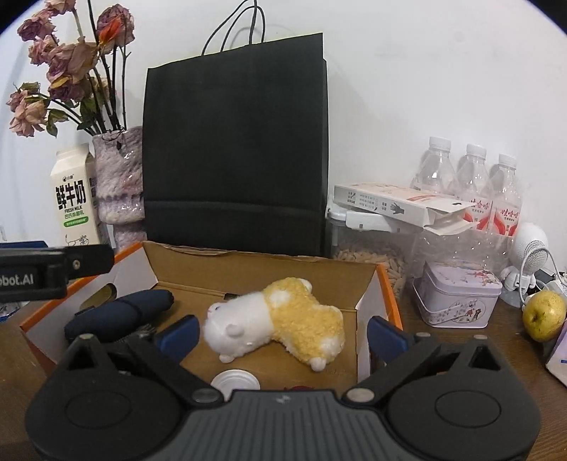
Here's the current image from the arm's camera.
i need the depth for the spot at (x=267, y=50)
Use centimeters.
22.4
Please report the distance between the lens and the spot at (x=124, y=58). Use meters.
0.213
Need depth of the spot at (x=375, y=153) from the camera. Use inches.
13.7
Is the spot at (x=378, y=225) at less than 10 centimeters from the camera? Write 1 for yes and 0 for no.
0
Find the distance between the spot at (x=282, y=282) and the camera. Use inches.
10.6
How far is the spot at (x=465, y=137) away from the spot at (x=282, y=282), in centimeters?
34.2
